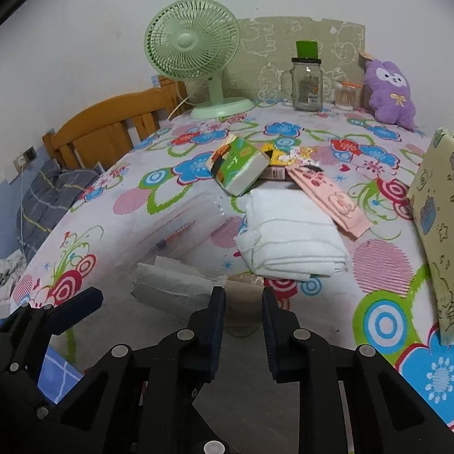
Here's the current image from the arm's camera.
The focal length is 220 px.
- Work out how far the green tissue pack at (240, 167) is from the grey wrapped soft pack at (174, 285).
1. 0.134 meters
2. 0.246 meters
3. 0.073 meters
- 1
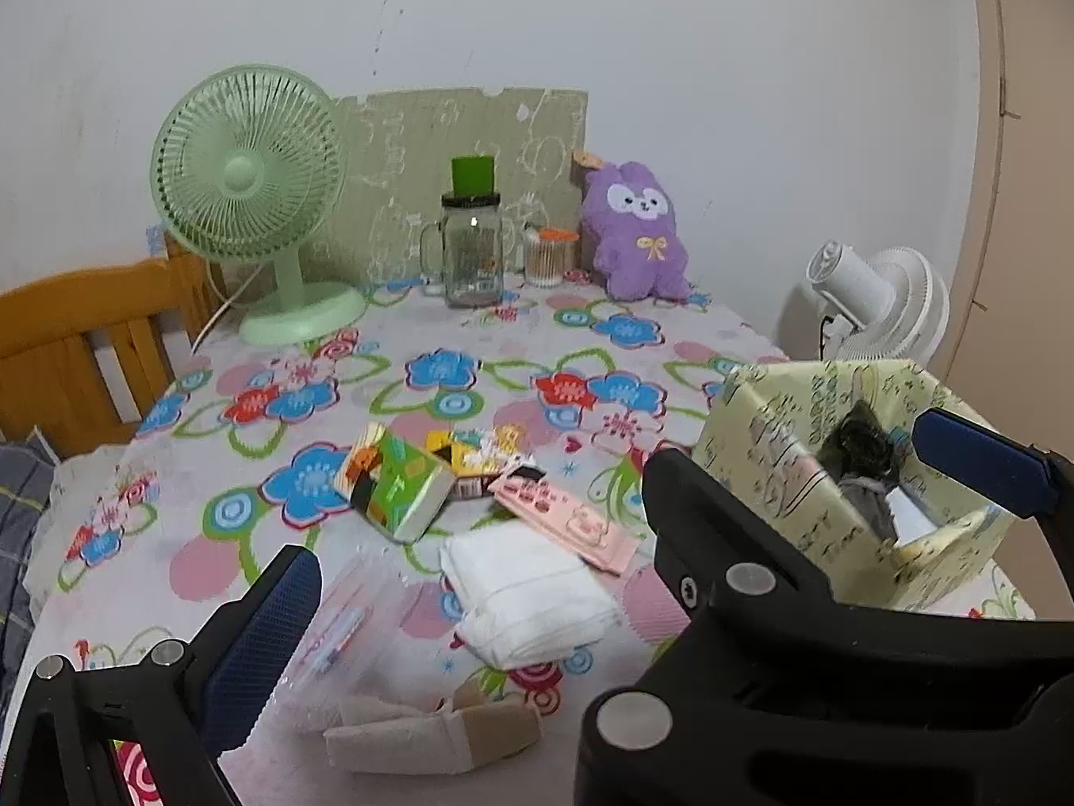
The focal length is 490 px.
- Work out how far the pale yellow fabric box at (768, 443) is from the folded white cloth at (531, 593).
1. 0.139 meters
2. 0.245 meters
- 1
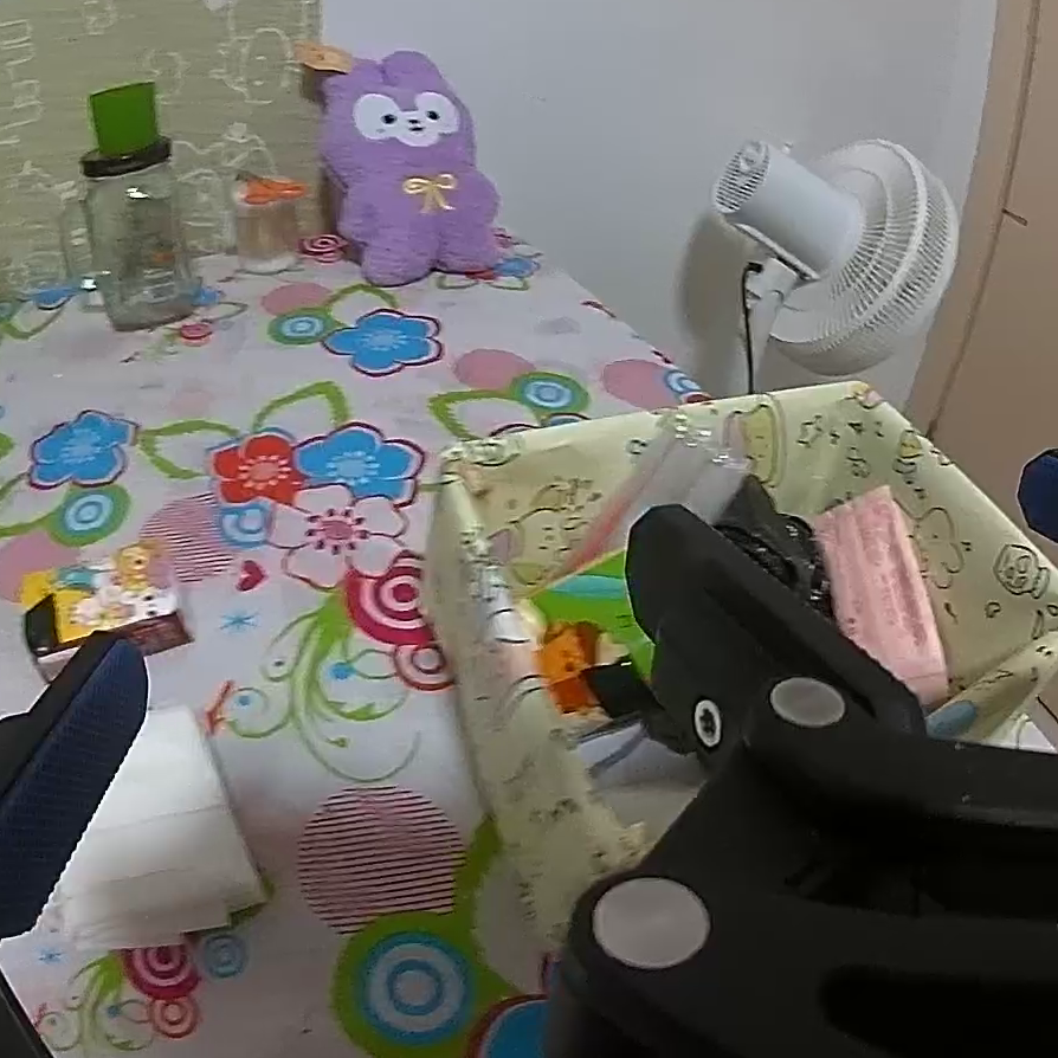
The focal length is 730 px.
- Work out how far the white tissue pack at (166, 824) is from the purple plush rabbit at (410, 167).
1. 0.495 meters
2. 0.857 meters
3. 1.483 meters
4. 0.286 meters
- 1
